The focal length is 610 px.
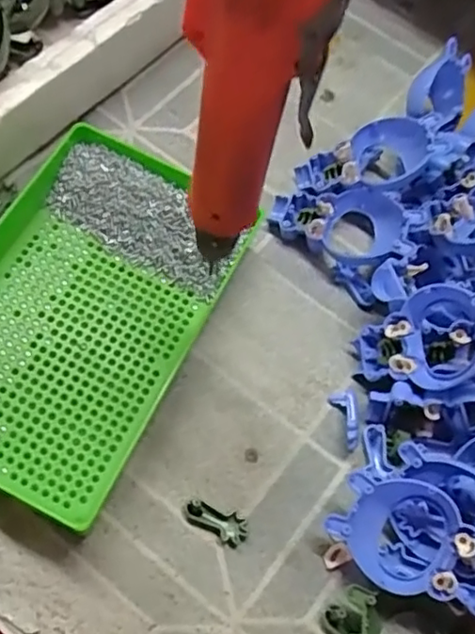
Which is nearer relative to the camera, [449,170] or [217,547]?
[217,547]

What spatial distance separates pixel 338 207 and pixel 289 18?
0.269 meters

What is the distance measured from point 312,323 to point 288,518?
0.450 feet

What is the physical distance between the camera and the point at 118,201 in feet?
1.384

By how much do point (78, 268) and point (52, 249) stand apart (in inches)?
0.94

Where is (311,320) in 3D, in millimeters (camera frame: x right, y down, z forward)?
(50, 4, 439)

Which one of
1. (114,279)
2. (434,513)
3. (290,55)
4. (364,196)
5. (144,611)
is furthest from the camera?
(364,196)

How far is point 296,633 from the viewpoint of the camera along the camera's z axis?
33.8 cm

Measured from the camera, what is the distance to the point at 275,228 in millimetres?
469

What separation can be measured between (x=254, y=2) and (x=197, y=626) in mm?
299

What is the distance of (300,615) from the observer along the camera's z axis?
34.3 centimetres

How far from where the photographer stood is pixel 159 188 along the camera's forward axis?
426mm

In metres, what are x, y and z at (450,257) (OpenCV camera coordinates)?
(0.142, -0.038, 0.441)

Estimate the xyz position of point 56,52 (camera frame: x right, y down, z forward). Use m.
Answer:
(-0.126, -0.181, 0.431)

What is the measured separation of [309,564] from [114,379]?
0.532ft

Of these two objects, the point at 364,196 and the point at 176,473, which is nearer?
the point at 176,473

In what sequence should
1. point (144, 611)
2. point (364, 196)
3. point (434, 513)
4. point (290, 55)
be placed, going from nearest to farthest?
1. point (290, 55)
2. point (144, 611)
3. point (434, 513)
4. point (364, 196)

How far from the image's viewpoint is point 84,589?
0.326 metres

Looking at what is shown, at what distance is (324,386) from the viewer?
412 mm

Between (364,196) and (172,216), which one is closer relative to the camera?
(172,216)

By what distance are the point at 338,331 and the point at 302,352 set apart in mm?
33

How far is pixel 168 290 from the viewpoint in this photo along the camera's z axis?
0.414 metres

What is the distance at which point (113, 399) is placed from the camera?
370 mm
